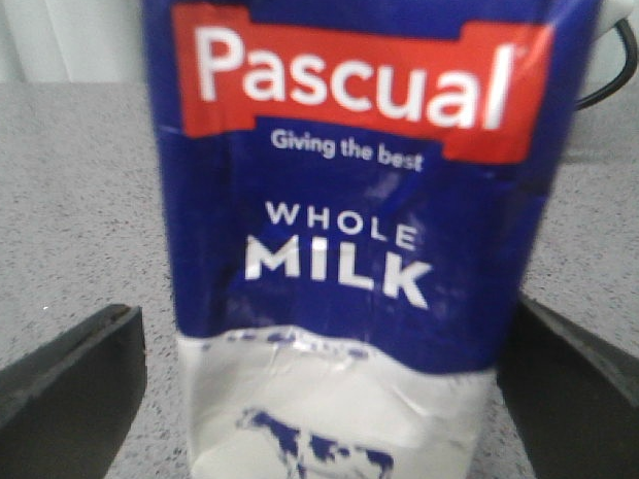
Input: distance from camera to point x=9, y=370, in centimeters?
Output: 7.2 cm.
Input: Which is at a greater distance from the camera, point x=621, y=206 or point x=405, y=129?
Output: Point x=621, y=206.
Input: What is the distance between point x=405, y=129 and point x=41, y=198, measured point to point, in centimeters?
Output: 35.2 cm.
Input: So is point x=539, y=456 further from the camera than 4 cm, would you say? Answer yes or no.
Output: Yes.
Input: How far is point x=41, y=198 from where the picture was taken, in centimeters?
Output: 36.1 cm.
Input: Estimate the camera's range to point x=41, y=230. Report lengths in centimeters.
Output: 33.2 cm.
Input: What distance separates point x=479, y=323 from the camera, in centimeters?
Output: 9.7 cm.
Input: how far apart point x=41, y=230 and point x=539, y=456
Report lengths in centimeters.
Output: 33.0 cm.
